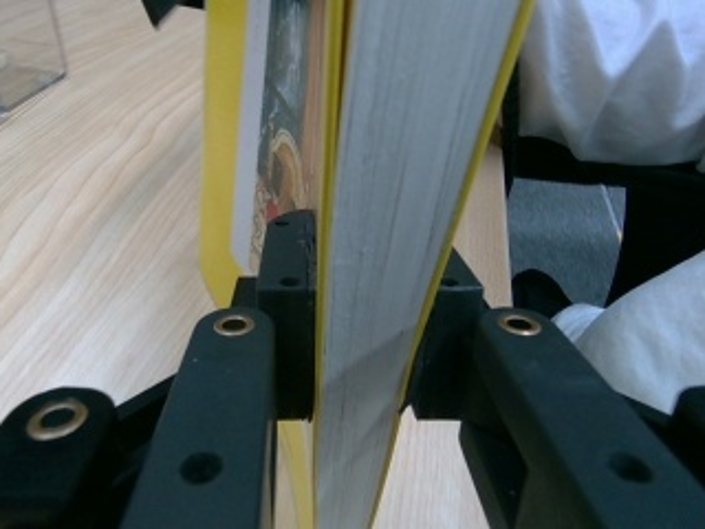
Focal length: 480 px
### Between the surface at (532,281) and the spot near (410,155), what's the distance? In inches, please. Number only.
14.2

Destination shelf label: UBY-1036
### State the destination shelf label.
The destination shelf label is UBY-1036.

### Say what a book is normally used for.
Reading

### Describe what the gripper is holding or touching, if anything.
The gripper is holding a thick book with a yellow cover between its black fingers.

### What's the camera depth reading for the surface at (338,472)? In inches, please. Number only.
3.3

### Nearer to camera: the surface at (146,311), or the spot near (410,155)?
spot near (410,155)

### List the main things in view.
Yellow-covered book, black gripper fingers, wooden table, clear plastic object, person in light clothing

